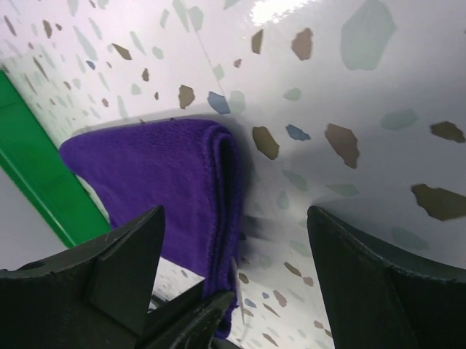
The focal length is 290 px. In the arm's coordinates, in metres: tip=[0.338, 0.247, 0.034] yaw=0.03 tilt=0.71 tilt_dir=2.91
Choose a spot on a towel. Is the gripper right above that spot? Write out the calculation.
Towel: at (180, 165)
Going straight down, the gripper lands at: (265, 187)
Error right in the image ≈ -0.056 m
Error up in the image ≈ -0.002 m
Image right, in the arm's axes = (cos(yaw), sin(yaw)) = (cos(0.03), sin(0.03)) = (1.000, 0.030)
Image up, in the arm's axes = (-sin(yaw), cos(yaw)) = (-0.030, 1.000)
Move = error right × image right + error up × image up = -0.056 × (1.000, 0.030) + (-0.002) × (-0.030, 1.000) = (-0.056, -0.004) m
Target = tip + move = (0.338, 0.247) + (-0.056, -0.004) = (0.282, 0.243) m
Length of the move = √((-0.056)² + (-0.004)²) = 0.056 m
Lined up (within 0.02 m)? 0.056 ≥ 0.02, so no
